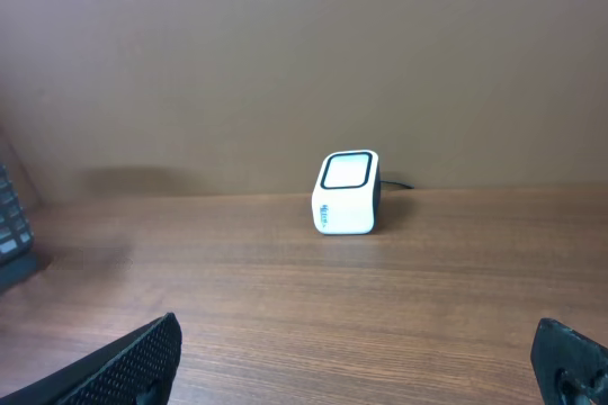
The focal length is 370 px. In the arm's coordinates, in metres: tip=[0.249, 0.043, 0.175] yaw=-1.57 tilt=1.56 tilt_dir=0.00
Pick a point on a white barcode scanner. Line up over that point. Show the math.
White barcode scanner: at (347, 192)
Going straight down, the gripper lands: below the picture
Error right in the picture ≈ -0.033 m
Error up in the picture ≈ 0.399 m
Picture right, in the arm's axes = (cos(yaw), sin(yaw)) = (cos(-1.57), sin(-1.57)) = (0.001, -1.000)
Picture up, in the arm's axes = (-sin(yaw), cos(yaw)) = (1.000, 0.001)
Move = error right × picture right + error up × picture up = -0.033 × (0.001, -1.000) + 0.399 × (1.000, 0.001) = (0.399, 0.033) m
Goal = tip + move = (0.249, 0.043) + (0.399, 0.033) = (0.648, 0.076) m
Distance to move = √(0.399² + 0.033²) = 0.400 m
Lined up already (within 0.02 m)? 0.400 ≥ 0.02, so no
